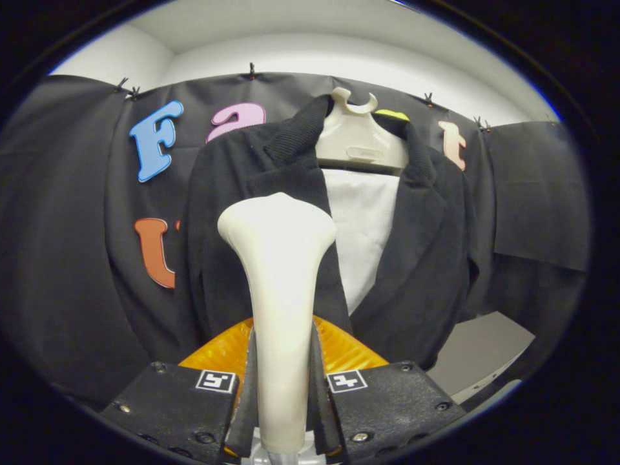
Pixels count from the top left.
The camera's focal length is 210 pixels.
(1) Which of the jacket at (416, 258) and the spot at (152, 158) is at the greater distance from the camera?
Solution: The spot at (152, 158), by depth.
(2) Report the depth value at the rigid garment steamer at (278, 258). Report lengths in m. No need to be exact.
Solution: That's 0.12 metres.
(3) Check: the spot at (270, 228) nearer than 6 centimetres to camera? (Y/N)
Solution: N
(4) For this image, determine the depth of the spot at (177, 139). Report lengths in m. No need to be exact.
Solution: Depth: 0.58 metres.
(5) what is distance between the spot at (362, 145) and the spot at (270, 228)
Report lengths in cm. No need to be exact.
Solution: Best guess: 17 centimetres.
